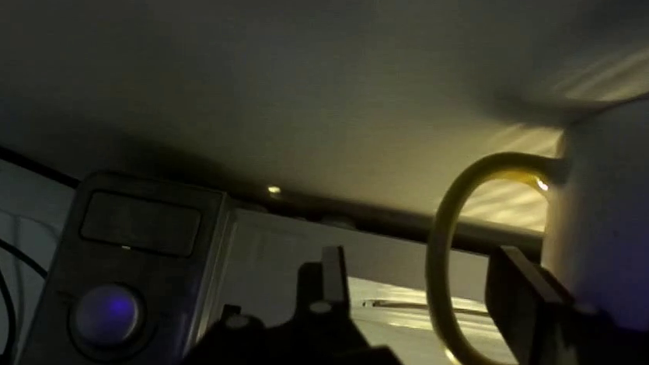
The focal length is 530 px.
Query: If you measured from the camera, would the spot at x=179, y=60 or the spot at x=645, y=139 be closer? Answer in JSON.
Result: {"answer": "spot at x=645, y=139"}
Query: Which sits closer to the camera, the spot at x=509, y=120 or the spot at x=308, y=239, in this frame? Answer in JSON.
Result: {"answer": "spot at x=509, y=120"}
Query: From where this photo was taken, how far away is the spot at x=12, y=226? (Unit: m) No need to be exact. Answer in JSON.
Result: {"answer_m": 0.58}
